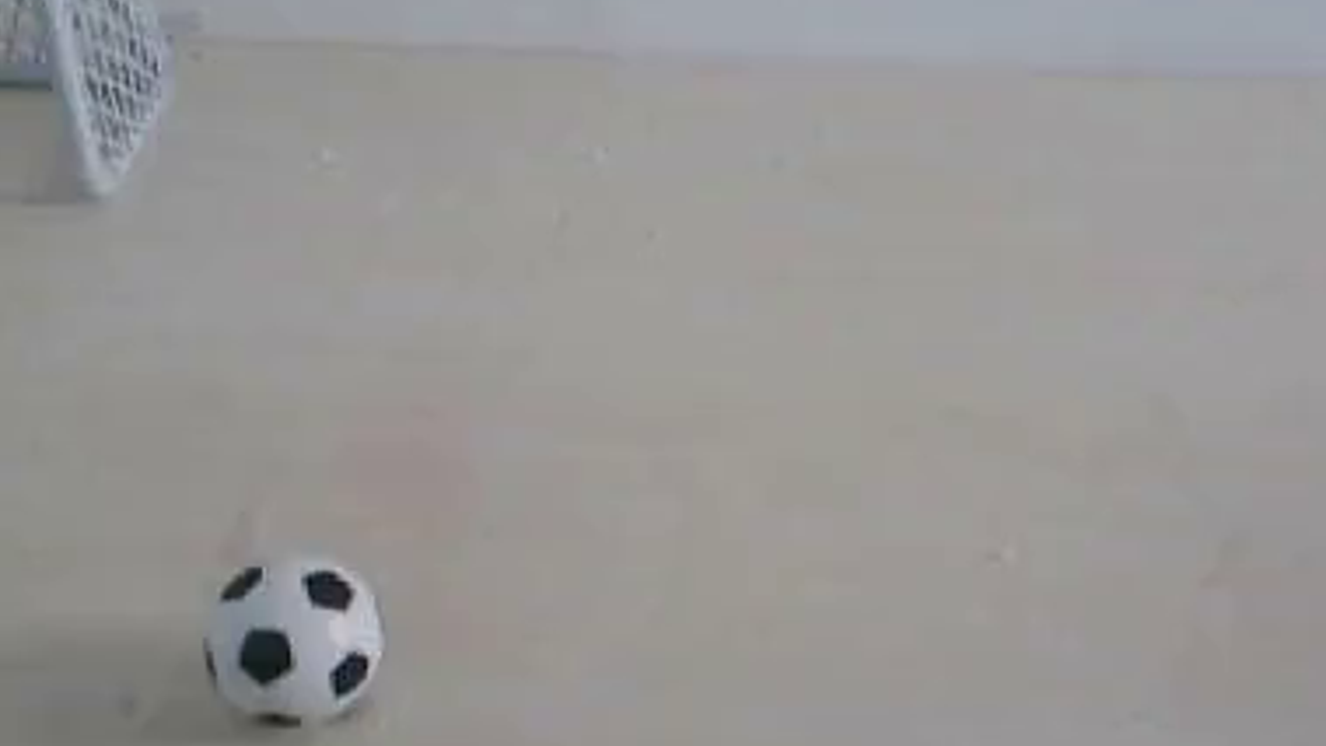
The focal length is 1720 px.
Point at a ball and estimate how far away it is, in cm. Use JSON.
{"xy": [295, 642], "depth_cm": 35.5}
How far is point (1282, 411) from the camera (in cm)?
48.9
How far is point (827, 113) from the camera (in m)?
0.634
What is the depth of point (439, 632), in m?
0.400
